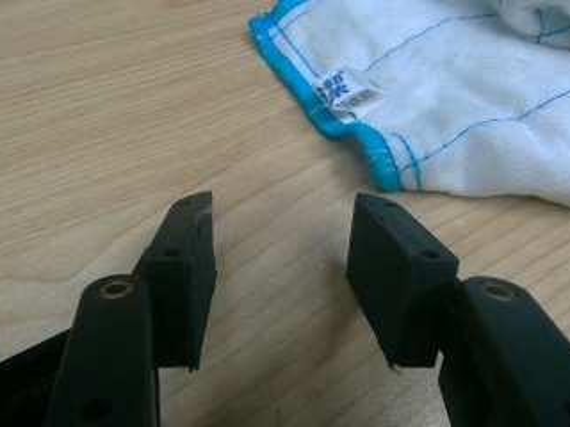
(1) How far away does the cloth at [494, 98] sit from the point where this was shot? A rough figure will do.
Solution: About 12 cm
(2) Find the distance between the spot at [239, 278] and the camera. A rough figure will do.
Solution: About 11 cm
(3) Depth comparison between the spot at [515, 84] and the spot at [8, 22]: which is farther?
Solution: The spot at [8, 22]
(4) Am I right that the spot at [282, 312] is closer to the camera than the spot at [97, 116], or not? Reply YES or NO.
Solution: YES
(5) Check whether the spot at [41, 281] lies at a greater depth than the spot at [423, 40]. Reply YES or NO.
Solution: NO
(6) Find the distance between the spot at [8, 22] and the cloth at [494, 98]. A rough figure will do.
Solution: About 19 cm
